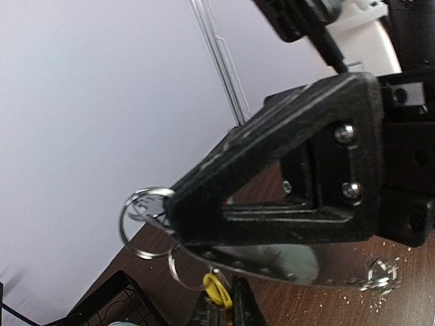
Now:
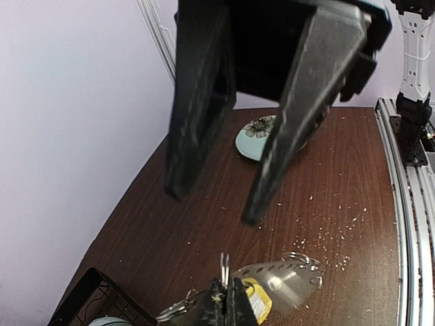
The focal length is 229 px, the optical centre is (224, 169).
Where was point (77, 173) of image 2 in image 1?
[119, 174]
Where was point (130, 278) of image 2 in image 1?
[158, 286]
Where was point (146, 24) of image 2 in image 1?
[201, 33]
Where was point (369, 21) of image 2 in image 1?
moved
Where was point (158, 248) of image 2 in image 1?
[192, 261]
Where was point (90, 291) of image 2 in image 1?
[115, 292]
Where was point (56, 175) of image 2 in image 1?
[98, 174]
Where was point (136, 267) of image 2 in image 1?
[166, 276]
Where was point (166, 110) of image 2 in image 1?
[217, 121]
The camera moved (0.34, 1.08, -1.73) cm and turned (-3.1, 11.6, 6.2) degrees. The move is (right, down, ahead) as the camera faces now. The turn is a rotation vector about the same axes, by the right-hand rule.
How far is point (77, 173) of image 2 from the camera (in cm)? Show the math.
In image 1: (119, 174)
Lens distortion: too large to triangulate
Estimated depth ≈ 50.4 cm
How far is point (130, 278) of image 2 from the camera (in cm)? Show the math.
In image 1: (158, 286)
Lens distortion: too large to triangulate
Estimated depth ≈ 43.0 cm
